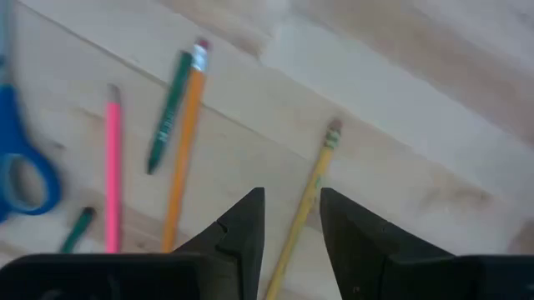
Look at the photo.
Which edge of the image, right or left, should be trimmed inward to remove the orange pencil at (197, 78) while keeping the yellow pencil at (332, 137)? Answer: Left.
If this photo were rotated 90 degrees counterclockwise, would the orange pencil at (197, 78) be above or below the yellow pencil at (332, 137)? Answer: Below.
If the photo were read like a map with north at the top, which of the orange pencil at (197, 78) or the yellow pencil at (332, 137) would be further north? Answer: The orange pencil.
